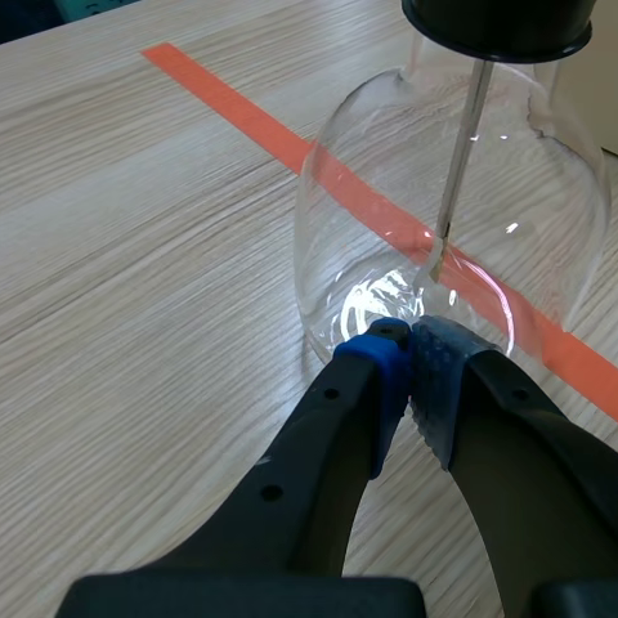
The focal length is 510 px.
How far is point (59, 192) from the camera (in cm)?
23.2
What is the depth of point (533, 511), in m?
0.093
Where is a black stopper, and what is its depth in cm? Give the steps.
Pixel: (500, 31)
Edge pixels: (420, 31), (591, 31)
Apparent span = 591 - 420 = 171 px
Physical span ≈ 3.4 cm
Depth = focal length * physical span / apparent span = 510 * 3.4 / 171 = 10.1 cm
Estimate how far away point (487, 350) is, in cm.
12.1
